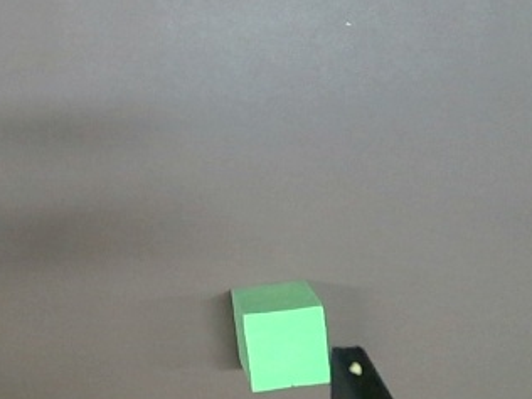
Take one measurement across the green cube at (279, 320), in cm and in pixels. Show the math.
Physical size ≈ 7.9 cm
Endpoints: (275, 283), (288, 388)
Size in pixels = √((288 − 275)² + (388 − 283)²) = 106 px
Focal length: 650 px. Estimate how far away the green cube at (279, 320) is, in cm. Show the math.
Distance from the camera = focal length × physical size ÷ size in pixels = 650 × 7.9 ÷ 106 = 48.4 cm
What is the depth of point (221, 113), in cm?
51.3
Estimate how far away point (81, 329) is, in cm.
52.5
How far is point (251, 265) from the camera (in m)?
0.525
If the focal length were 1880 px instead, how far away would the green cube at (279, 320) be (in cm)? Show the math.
Distance from the camera = focal length × physical size ÷ size in pixels = 1880 × 7.9 ÷ 106 = 140.1 cm
